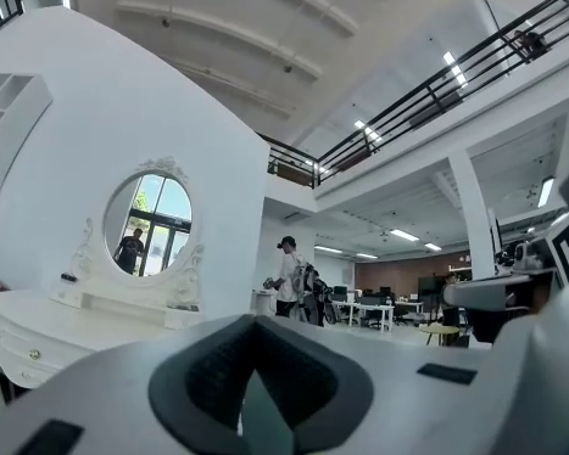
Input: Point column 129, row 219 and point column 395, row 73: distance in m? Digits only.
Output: 5.82
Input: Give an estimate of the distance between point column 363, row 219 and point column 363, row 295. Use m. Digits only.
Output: 2.88
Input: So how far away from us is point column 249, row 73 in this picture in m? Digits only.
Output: 4.08
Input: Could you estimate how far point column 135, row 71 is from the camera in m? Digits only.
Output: 0.84
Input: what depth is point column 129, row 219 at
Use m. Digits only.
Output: 0.75
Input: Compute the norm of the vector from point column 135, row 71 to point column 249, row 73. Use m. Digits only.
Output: 4.46
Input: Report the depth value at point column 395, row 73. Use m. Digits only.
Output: 3.43
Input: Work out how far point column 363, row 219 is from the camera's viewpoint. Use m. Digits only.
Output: 4.42
